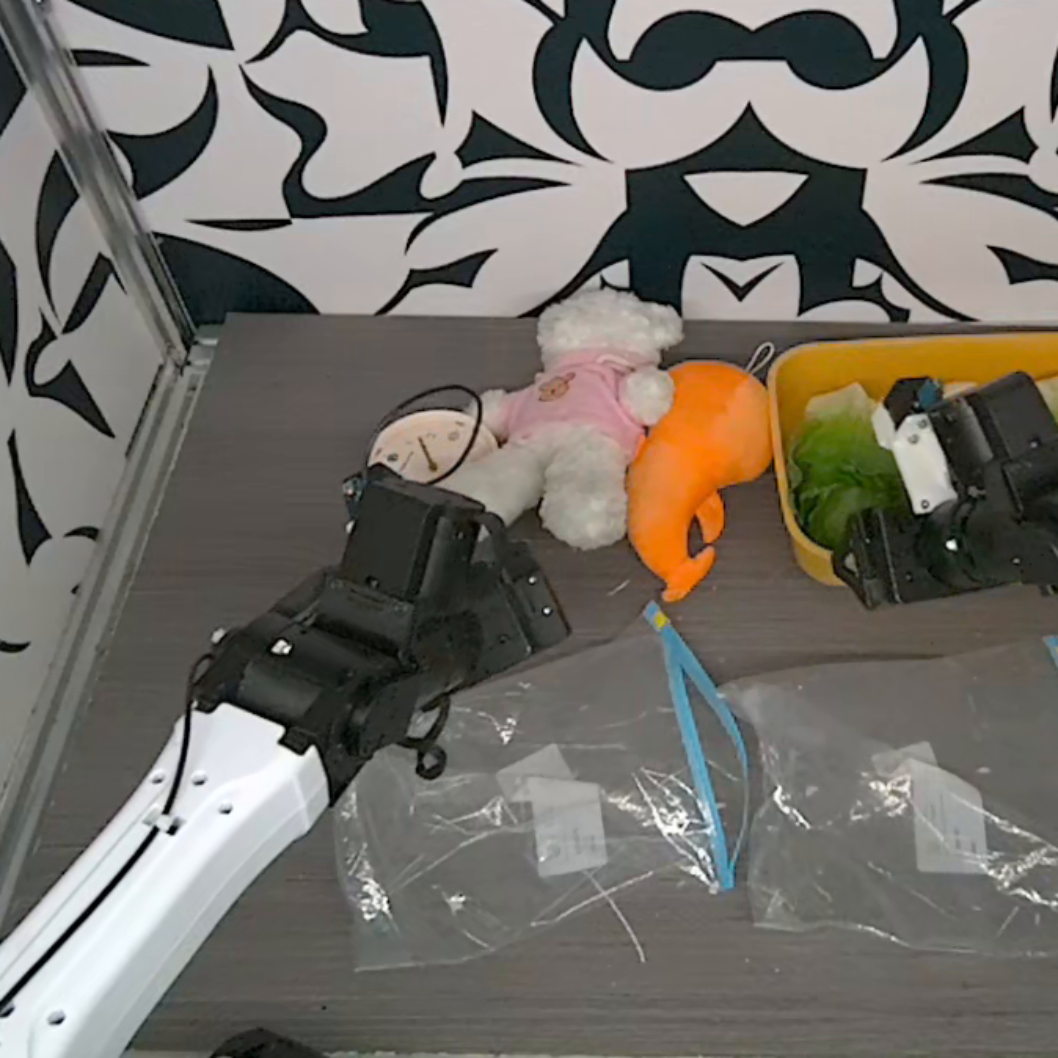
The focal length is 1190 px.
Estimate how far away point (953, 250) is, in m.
1.215
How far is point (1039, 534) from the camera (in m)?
0.628
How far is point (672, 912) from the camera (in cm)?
85.4
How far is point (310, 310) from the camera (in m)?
1.257
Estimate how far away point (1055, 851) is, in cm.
86.9
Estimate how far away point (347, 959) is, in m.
0.810
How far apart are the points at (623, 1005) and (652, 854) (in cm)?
10.1
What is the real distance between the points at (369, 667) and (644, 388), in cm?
51.2
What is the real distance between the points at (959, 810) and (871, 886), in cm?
11.5
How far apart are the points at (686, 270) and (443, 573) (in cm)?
67.2
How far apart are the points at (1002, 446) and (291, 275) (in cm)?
82.4
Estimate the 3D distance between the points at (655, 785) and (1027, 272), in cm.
68.3
